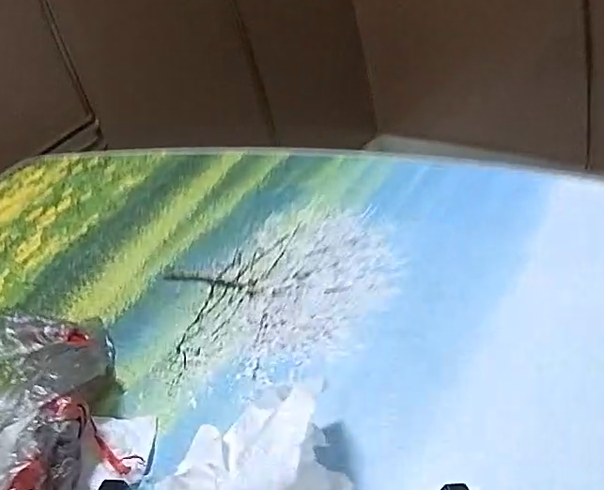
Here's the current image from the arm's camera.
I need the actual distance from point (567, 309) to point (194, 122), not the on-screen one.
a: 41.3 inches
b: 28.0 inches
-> b
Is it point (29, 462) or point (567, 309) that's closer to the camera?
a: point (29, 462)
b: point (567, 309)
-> a
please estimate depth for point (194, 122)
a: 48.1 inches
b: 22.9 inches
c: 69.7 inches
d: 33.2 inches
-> d
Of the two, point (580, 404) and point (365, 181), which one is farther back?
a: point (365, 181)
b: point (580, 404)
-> a
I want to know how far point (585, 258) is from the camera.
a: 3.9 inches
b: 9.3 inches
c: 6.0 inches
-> b
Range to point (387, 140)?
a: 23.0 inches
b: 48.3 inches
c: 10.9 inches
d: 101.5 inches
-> b
